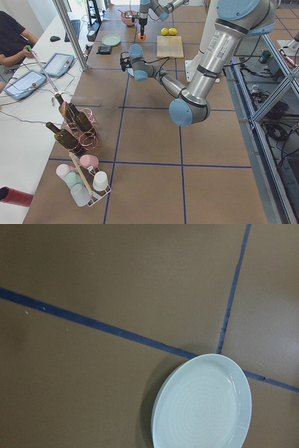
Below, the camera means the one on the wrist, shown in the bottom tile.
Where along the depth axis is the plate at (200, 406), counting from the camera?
0.330 meters or so.
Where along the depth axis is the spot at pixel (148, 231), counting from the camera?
0.280 meters or so.
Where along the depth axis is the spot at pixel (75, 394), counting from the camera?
0.247 meters or so.
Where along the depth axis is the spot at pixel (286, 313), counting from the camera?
0.427 meters or so.
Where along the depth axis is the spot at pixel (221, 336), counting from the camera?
0.348 meters or so.
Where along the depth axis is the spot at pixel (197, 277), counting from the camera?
0.321 meters or so.
